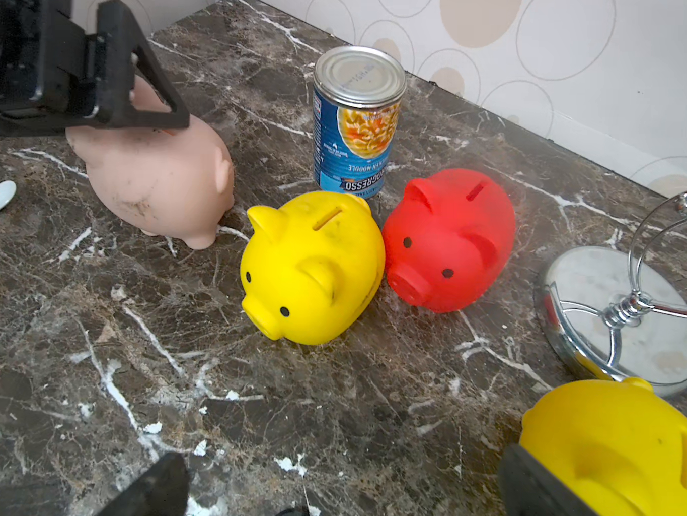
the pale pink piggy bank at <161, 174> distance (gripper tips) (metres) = 0.255
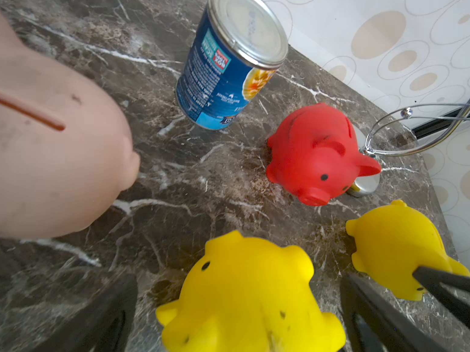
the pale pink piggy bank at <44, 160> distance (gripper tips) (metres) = 0.102
